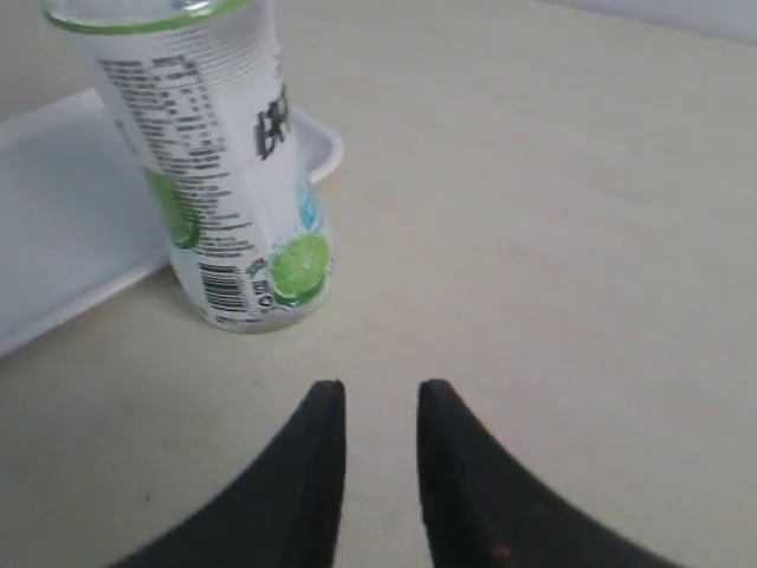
[request] The white tray @ (83, 236) — how far ahead of the fingertips along the approach axis (inches)?
[reply] 8.0 inches
[request] Up or down, going by the wrist camera, to point the end effector at the bottle @ (187, 70)?
[reply] Up
[request] side-to-side offset of the white tray @ (83, 236) from fingertips
In inches, please.
[reply] Left 6.2 inches
[request] Could you work out how far sideways the hand needs to shift to line up with the bottle @ (187, 70) (inches)?
[reply] Left 2.2 inches
[request] Along the tool's pointing axis, how far past the tip is the bottle @ (187, 70) (inches)?
[reply] 3.3 inches
